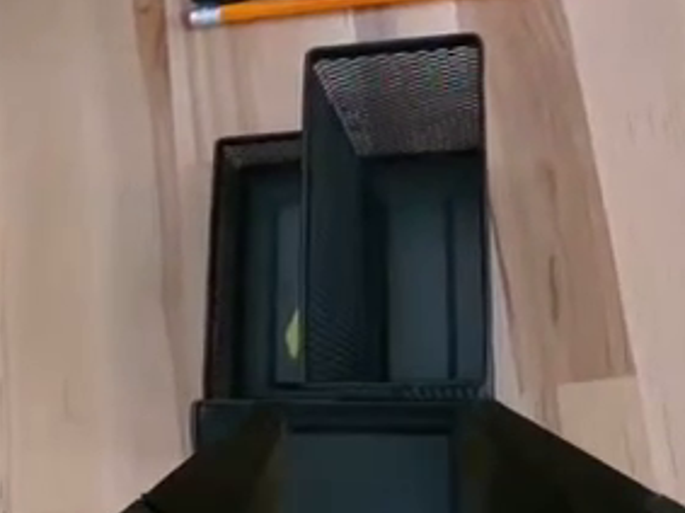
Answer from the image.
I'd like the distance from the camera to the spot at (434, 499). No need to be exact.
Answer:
Approx. 299 millimeters
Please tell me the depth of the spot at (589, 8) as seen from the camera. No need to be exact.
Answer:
Approx. 336 millimeters
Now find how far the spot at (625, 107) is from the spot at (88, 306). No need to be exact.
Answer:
Approx. 242 millimeters
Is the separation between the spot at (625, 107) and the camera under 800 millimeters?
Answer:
Yes
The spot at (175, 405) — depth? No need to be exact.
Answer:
Approx. 328 millimeters
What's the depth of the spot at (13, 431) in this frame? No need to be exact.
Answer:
Approx. 338 millimeters
